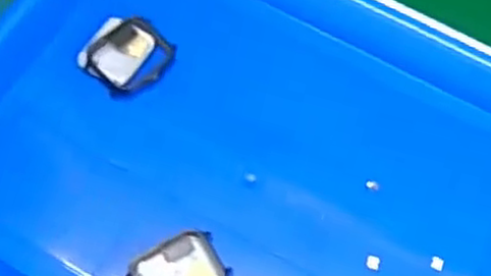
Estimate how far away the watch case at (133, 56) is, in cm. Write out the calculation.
Endpoints: (152, 25), (103, 84)
True span: about 4.5 cm
Span in the image = sqrt((152 - 103)^2 + (84 - 25)^2) = 77 px
Focal length: about 720 px
Depth = focal length * true span / span in the image = 720 * 4.5 / 77 = 42.1 cm
